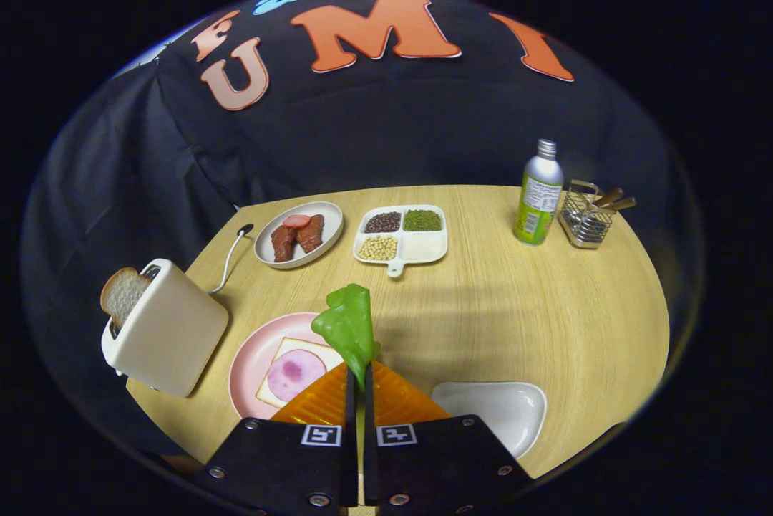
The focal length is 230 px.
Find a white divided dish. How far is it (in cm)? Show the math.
Pixel: (419, 244)
Edge pixels: (354, 243), (447, 238)
Apparent size = sqrt((447 - 354)**2 + (243 - 238)**2) = 93 px
Physical size ~ 16.1 cm
Distance from the camera = focal length * physical size / apparent size = 230 * 16.1 / 93 = 39.8 cm
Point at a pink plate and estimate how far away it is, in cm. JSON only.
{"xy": [254, 357], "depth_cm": 28.5}
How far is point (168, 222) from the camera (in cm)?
76.7
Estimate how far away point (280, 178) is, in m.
0.801
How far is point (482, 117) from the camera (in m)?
0.385
